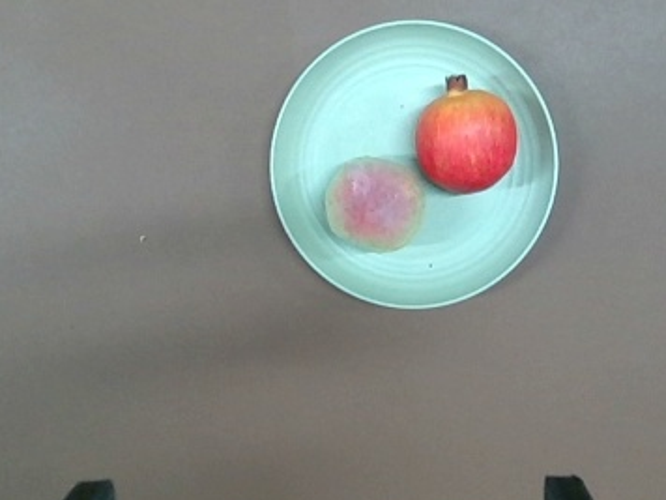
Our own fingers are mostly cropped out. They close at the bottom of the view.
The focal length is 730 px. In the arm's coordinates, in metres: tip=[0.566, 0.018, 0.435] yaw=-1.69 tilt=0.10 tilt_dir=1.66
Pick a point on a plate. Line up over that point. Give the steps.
Plate: pixel (356, 103)
Going straight down, the gripper lands at: (407, 238)
Offset right in the picture ≈ -0.042 m
Offset up in the picture ≈ 0.101 m
Picture right, in the arm's axes = (cos(yaw), sin(yaw)) = (cos(-1.69), sin(-1.69)) = (-0.119, -0.993)
Picture up, in the arm's axes = (-sin(yaw), cos(yaw)) = (0.993, -0.119)
Move = offset right * picture right + offset up * picture up = -0.042 * (-0.119, -0.993) + 0.101 * (0.993, -0.119) = (0.105, 0.030) m
Goal = tip + move = (0.566, 0.018) + (0.105, 0.030) = (0.671, 0.048) m
Distance to move = sqrt(0.105^2 + 0.030^2) = 0.109 m
Lined up before the move (within 0.02 m)? 0.109 >= 0.02, so no
